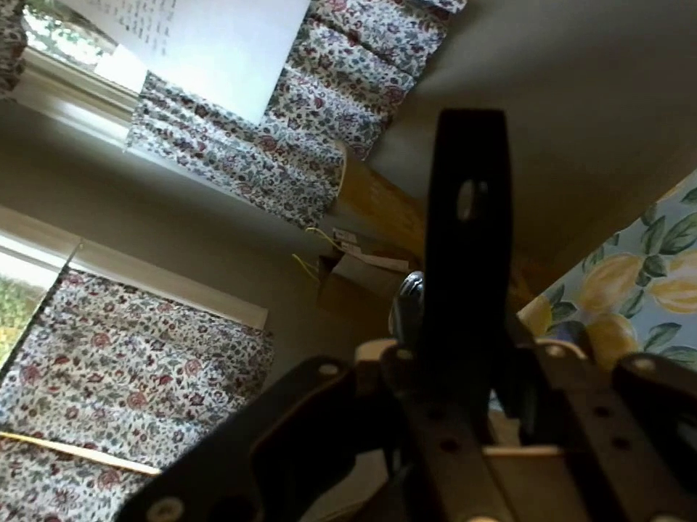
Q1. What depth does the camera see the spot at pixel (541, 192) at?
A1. Close to 1.99 metres.

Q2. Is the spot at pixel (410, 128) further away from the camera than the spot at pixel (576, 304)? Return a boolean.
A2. true

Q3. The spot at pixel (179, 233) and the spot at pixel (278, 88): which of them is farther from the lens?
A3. It's the spot at pixel (179, 233).

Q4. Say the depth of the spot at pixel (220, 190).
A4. Roughly 2.11 metres from the viewpoint.

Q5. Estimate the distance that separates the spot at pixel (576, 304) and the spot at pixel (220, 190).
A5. That's roughly 1.69 metres.

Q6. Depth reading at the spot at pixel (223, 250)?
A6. 2.13 metres, roughly.

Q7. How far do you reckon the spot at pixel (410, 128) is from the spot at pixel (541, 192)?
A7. It comes to 0.56 metres.

